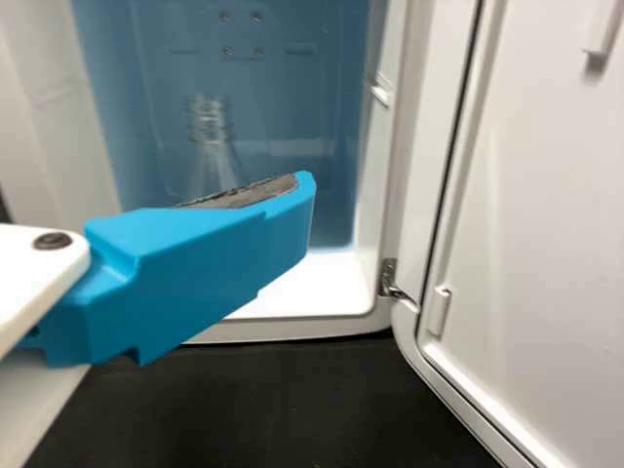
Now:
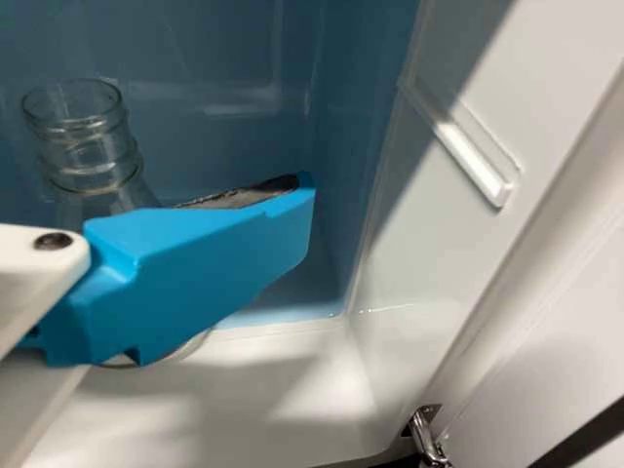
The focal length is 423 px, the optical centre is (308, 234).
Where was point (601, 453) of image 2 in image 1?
[446, 218]
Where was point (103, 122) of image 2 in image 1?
[218, 104]
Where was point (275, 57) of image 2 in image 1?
[311, 99]
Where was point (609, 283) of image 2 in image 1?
[428, 124]
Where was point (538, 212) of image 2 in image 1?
[398, 100]
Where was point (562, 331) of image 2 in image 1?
[421, 161]
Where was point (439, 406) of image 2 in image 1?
[395, 260]
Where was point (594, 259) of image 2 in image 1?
[422, 117]
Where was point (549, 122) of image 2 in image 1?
[395, 62]
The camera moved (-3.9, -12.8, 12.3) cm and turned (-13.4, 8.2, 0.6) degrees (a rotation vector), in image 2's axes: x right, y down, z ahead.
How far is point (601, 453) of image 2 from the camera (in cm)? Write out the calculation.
Same point in image 1: (446, 218)
Lens distortion: small
Corrected for the turn = (446, 218) rotated by (13.4, -8.2, -0.6) degrees = (384, 117)
Parallax in y = 117 - 453 = -336 px
Pixels from centre = 117 - 234 = -117 px
Depth = (focal length · move down - pixels from centre · move ahead) / parallax = (423 · (-12.8) - (-117) · 12.3) / (-336) = (-5414.4 - (-1439.1)) / (-336) = -3975.3 / (-336) = 11.8 cm
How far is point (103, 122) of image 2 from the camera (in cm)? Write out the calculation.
Same point in image 1: (218, 104)
Lens distortion: small
Corrected for the turn = (218, 104) rotated by (13.4, -8.2, -0.6) degrees = (136, -23)
Parallax in y = -23 - 122 = -145 px
Pixels from centre = -23 - 234 = -257 px
Depth = (focal length · move down - pixels from centre · move ahead) / parallax = (423 · (-12.8) - (-257) · 12.3) / (-145) = (-5414.4 - (-3161.1)) / (-145) = -2253.3 / (-145) = 15.5 cm
